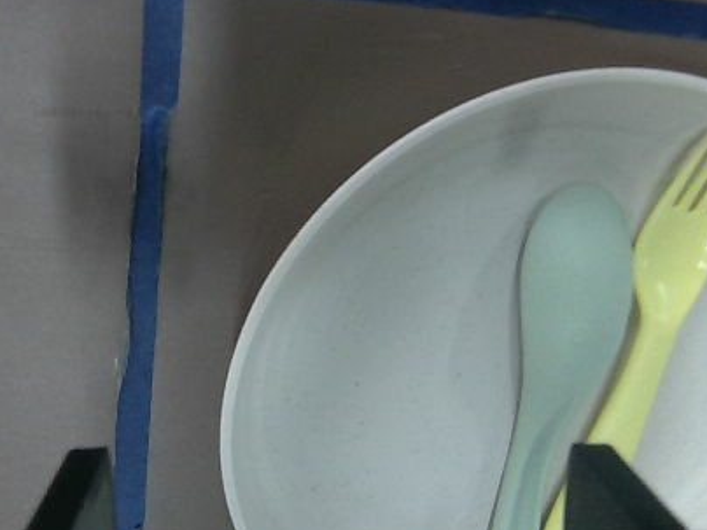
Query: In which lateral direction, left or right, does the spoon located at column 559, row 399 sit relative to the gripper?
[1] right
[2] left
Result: 1
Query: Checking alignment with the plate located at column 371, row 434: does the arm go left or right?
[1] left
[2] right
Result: 2
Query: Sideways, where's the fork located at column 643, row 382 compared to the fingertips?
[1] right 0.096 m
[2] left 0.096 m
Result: 1
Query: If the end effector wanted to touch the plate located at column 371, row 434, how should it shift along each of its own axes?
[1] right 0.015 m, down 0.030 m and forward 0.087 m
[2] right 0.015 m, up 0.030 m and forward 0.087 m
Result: 1
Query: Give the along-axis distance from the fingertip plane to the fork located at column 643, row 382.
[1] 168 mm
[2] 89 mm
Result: 2
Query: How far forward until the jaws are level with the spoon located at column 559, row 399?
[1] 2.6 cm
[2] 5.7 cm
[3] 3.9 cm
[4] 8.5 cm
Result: 4
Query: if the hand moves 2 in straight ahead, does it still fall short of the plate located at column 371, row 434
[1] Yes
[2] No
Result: 1
